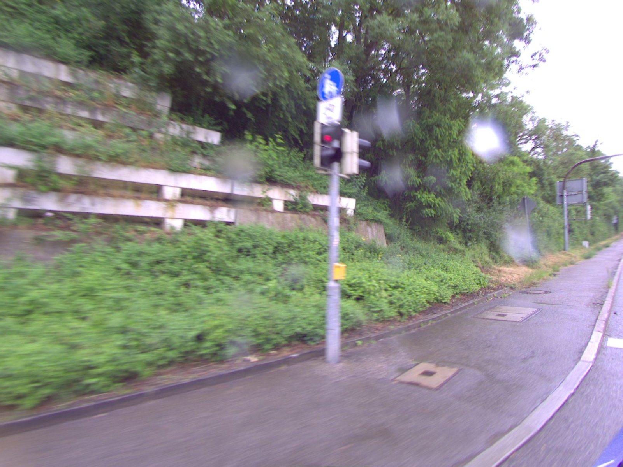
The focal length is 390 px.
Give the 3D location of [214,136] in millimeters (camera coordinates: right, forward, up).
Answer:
(-2083, 8464, 2015)

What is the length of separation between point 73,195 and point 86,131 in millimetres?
1187

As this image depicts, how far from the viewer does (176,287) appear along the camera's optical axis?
19.4 ft

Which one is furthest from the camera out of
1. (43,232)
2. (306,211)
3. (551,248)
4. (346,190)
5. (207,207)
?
(551,248)

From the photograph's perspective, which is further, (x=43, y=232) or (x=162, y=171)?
(x=162, y=171)

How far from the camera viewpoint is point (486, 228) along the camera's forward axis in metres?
14.1

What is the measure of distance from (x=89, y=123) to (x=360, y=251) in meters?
5.99

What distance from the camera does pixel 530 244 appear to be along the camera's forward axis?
664 inches

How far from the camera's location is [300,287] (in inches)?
264

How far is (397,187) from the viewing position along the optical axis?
13.5m

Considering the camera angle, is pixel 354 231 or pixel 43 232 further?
pixel 354 231

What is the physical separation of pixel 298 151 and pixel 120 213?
255 inches

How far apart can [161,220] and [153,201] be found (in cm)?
44

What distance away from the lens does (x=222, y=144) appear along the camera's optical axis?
9.40 metres

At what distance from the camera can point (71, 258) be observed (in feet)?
18.4

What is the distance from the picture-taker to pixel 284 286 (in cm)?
627

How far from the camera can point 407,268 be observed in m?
8.05

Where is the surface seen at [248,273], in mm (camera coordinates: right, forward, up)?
(-1040, 6515, -643)

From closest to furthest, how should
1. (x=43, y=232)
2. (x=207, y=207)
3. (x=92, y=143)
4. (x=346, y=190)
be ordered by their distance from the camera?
(x=43, y=232), (x=92, y=143), (x=207, y=207), (x=346, y=190)

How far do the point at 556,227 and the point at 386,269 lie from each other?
1929cm

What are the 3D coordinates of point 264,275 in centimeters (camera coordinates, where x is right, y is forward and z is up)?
(-76, 652, -67)

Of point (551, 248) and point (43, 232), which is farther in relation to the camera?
point (551, 248)

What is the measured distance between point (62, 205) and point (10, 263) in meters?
1.11
